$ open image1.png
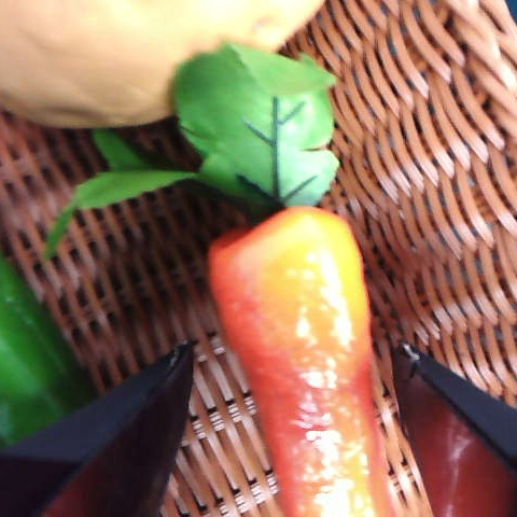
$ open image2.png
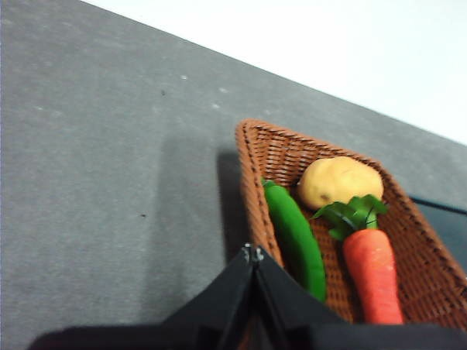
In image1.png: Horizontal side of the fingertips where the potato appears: left
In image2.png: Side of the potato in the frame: right.
